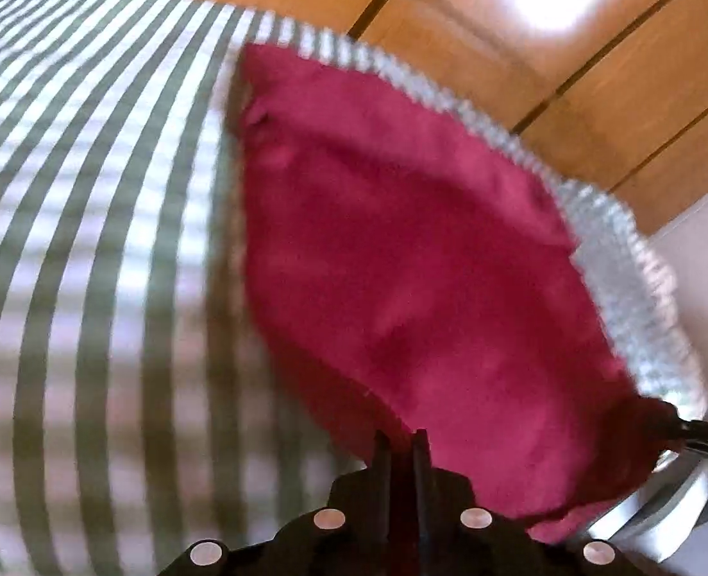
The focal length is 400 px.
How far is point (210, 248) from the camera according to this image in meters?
0.201

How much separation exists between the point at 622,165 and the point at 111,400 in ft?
3.464

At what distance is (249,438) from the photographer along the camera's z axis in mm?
152

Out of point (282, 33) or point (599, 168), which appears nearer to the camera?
point (282, 33)

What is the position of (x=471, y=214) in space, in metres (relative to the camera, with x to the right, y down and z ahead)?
(0.106, -0.070, 0.351)

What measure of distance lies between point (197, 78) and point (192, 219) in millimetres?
175

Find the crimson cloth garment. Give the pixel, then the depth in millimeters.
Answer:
(415,275), 253 millimeters

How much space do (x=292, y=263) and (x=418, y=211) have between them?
0.433ft

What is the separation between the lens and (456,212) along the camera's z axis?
1.105ft

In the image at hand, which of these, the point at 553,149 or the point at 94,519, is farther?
the point at 553,149

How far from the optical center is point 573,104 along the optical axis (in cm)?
64.9

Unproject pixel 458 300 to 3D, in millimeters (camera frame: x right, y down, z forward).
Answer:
(70, 7, 259)

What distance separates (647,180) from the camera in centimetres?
82.6

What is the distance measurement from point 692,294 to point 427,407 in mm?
1211

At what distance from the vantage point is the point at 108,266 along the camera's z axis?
6.43 inches

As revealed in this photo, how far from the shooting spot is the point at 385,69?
19.61 inches

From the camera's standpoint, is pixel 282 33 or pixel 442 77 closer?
pixel 282 33

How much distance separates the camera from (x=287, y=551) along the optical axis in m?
0.063

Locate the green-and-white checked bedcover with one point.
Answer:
(49,236)
